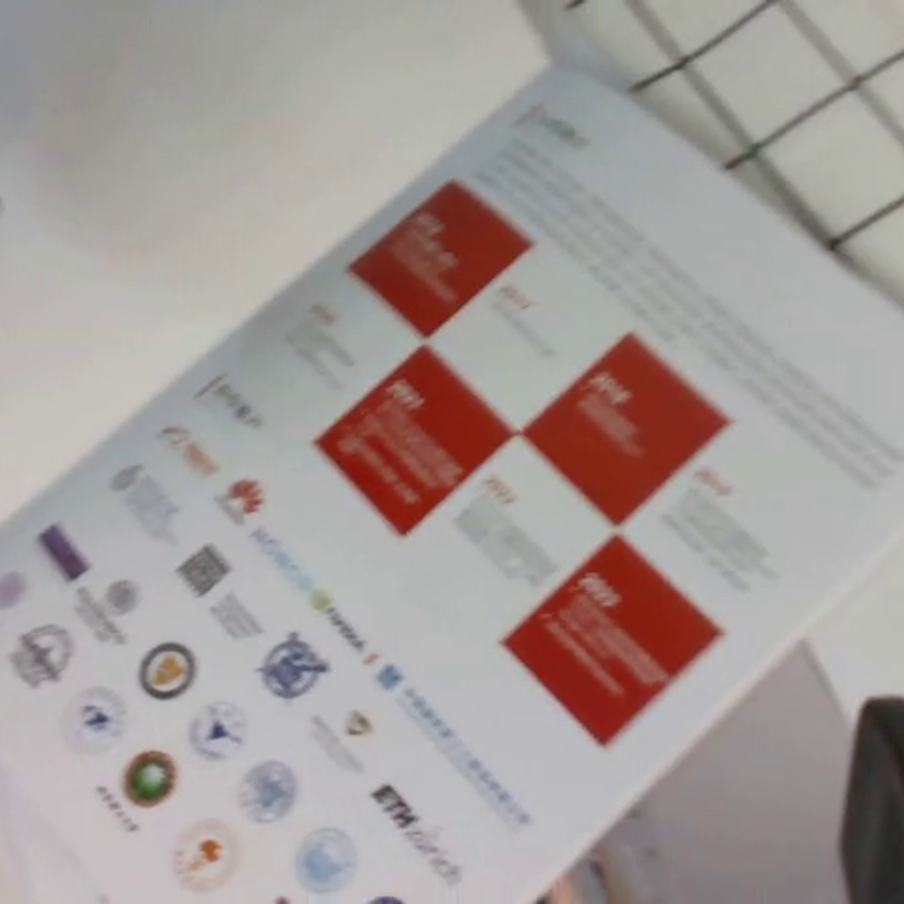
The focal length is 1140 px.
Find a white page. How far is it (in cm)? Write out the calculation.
Location: (535, 626)
Opposite edges: (85, 865), (817, 251)
Size in pixels = sqrt((817 - 85)^2 + (865 - 251)^2) = 955 px
Actual size ≈ 29.8 cm
Distance from the camera = focal length * actual size / size in pixels = 1140 * 29.8 / 955 = 35.6 cm
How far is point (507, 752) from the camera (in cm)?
33.8
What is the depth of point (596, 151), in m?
0.396
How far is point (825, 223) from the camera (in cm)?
38.8
